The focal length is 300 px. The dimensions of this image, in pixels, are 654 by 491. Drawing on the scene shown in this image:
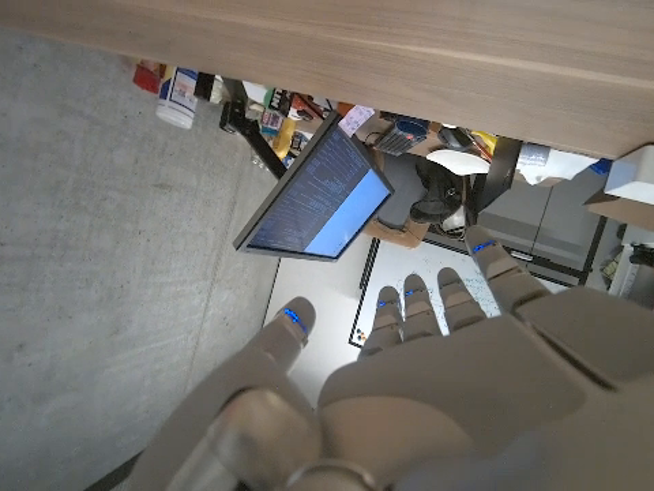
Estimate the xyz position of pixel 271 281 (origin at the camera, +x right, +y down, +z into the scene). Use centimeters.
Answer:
(-44.9, 28.2, 254.3)

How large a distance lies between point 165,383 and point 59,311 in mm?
779

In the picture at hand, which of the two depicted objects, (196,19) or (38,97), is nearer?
(196,19)

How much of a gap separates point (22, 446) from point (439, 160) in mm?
1790

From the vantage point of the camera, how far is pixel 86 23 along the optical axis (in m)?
0.608

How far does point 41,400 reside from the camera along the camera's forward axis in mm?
1126

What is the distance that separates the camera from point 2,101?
836 mm

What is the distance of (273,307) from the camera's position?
257.3cm

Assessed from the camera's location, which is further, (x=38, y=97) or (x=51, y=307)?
(x=51, y=307)

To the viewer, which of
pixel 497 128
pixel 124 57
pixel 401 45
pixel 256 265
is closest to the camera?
pixel 401 45

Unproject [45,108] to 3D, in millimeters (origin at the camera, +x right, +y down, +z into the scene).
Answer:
(-783, -350, 919)

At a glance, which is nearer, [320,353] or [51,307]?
[51,307]

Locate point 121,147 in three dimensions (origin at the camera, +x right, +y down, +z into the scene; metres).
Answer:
(-0.725, -0.316, 1.144)

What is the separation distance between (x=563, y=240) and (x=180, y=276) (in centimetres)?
224.6

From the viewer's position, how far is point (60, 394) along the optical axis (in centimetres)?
118.1

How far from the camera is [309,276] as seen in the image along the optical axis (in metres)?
2.455

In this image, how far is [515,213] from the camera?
191.1 cm

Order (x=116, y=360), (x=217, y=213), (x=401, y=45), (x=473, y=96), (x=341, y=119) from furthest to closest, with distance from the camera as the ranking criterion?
(x=217, y=213) → (x=116, y=360) → (x=341, y=119) → (x=473, y=96) → (x=401, y=45)

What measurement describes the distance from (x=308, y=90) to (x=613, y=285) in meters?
2.059

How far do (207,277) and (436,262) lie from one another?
55.63 inches

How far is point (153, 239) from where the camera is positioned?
137.3 centimetres

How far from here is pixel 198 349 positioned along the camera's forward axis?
6.164 feet

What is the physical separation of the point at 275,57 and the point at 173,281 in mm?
1342
